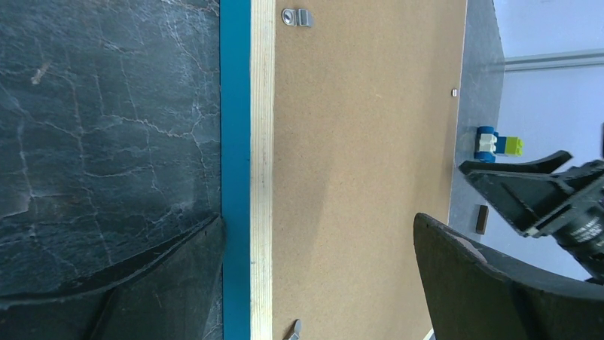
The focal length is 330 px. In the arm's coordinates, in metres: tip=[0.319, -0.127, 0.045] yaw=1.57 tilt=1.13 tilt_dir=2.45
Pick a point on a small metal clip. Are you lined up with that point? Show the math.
Small metal clip: pixel (297, 16)
Spot straight below the gripper: (273, 214)
Error right in the picture ≈ 0.015 m
Error up in the picture ≈ 0.100 m
Picture right, in the arm's axes = (cos(yaw), sin(yaw)) = (cos(1.57), sin(1.57)) = (0.001, 1.000)
Picture up, in the arm's axes = (-sin(yaw), cos(yaw)) = (-1.000, 0.001)
Move = error right × picture right + error up × picture up = 0.015 × (0.001, 1.000) + 0.100 × (-1.000, 0.001) = (-0.100, 0.015) m
Target = tip + move = (0.319, -0.127) + (-0.100, 0.015) = (0.219, -0.112) m
Length of the move = √((-0.100)² + 0.015²) = 0.101 m
Lined up (within 0.02 m)? 0.101 ≥ 0.02, so no
